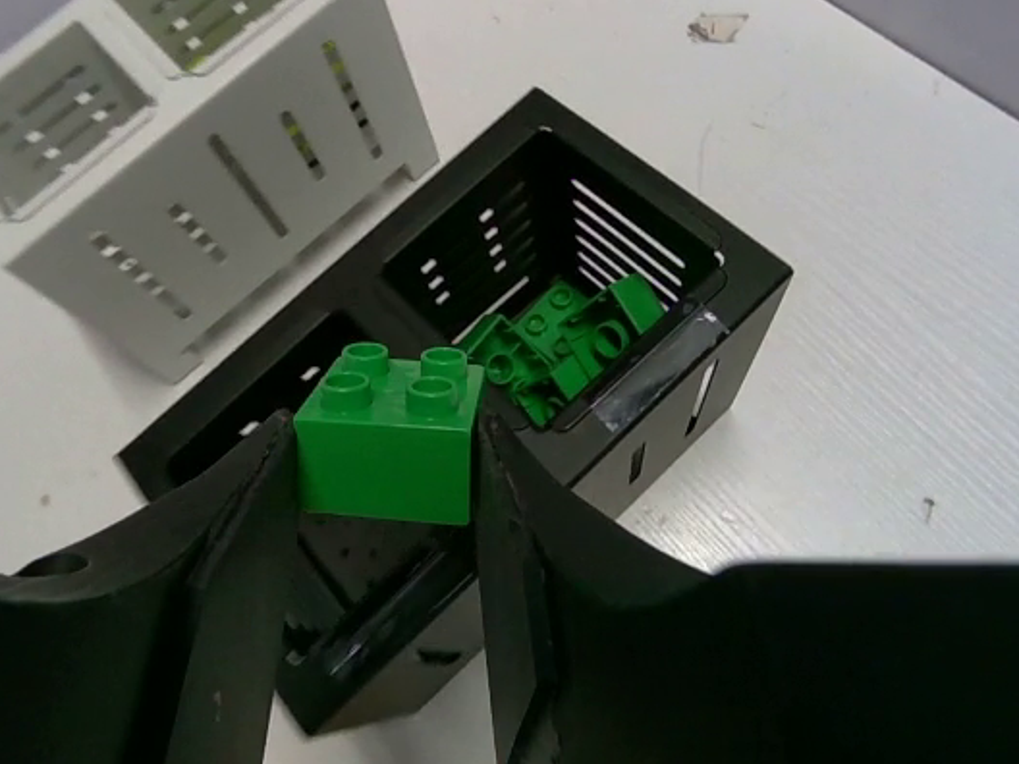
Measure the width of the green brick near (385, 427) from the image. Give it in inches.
1.2 inches
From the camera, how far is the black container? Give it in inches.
11.2 inches
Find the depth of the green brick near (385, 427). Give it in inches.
4.9 inches
